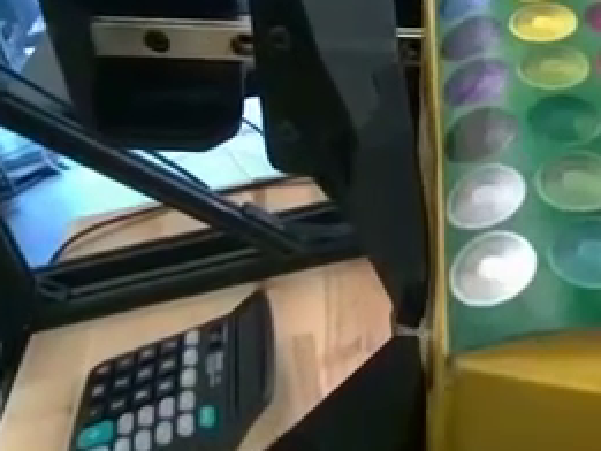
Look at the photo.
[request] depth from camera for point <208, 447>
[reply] Roughly 47.6cm from the viewpoint.
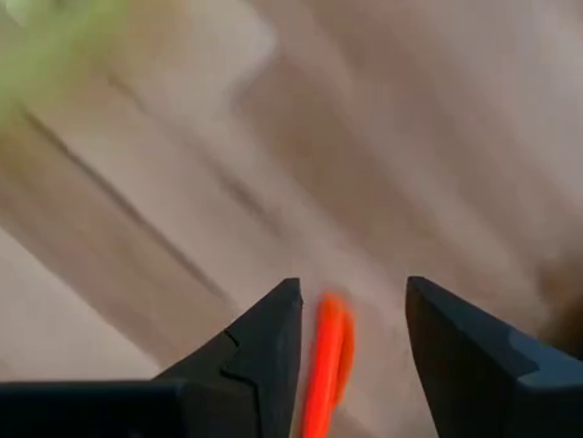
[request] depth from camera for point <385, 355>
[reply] Roughly 19.0cm from the viewpoint.
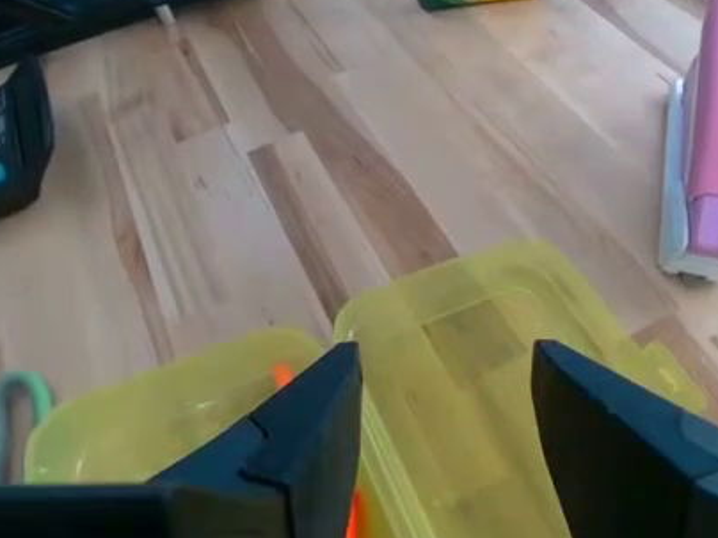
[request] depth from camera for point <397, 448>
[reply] Roughly 29.0cm from the viewpoint.
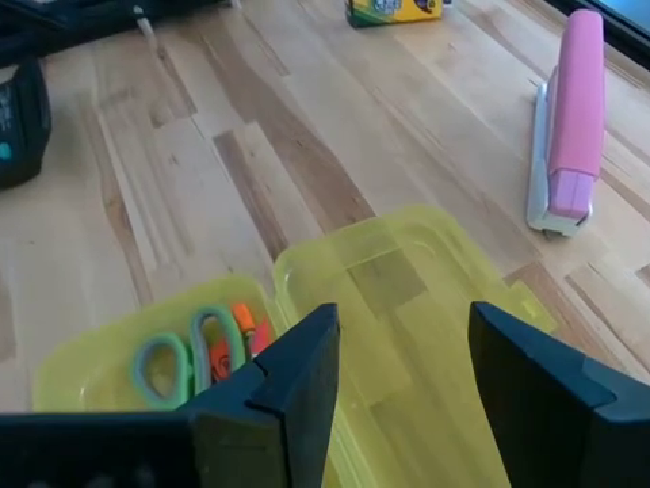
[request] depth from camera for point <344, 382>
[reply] Roughly 28.0cm from the viewpoint.
